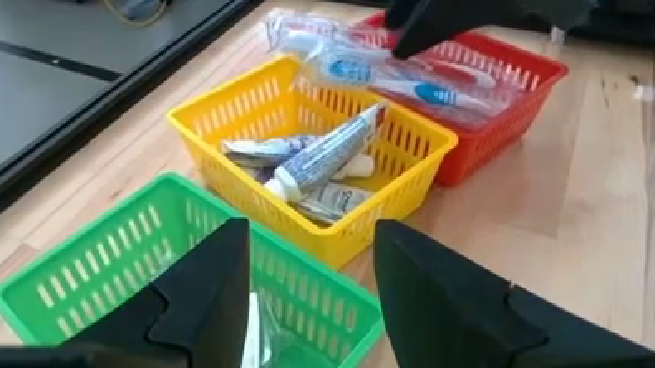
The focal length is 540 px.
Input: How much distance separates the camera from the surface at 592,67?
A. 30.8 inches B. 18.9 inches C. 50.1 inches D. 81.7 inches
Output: B
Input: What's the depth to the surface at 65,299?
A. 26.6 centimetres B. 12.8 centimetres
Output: A
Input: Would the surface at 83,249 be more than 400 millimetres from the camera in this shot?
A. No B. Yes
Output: A
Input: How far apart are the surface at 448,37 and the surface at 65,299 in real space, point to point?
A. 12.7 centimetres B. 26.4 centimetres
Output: B
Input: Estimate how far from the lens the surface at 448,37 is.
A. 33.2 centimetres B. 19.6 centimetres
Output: A
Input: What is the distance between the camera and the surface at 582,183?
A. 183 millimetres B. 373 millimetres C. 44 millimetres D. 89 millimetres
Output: B
